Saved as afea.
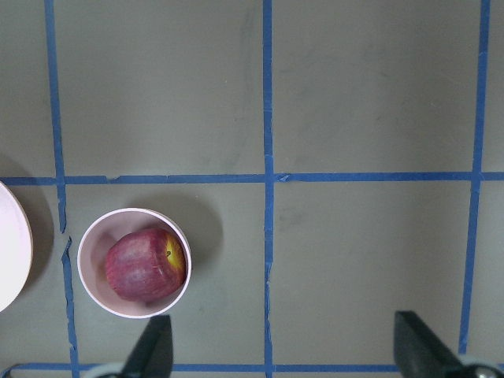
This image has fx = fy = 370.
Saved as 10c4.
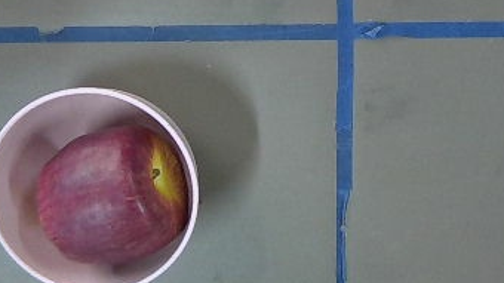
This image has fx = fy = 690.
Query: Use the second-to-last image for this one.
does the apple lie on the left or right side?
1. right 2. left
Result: 2
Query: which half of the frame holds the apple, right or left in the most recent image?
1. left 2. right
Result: 1
